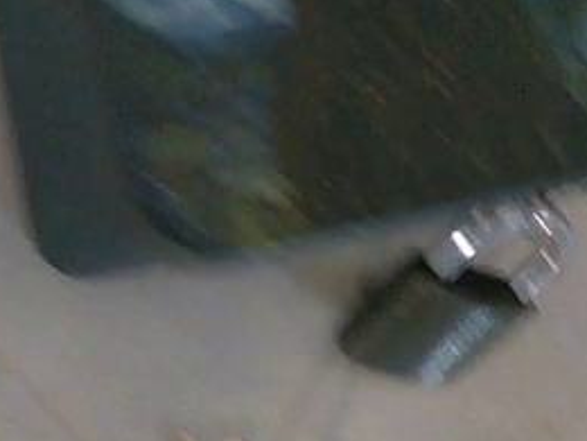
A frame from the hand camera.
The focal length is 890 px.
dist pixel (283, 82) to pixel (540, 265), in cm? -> 8.9cm
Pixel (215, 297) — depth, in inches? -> 7.4in
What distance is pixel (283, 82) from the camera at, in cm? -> 11.7cm
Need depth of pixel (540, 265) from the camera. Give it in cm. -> 18.5cm
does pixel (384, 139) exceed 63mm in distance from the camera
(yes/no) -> Yes
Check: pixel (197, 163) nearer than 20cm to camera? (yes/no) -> Yes
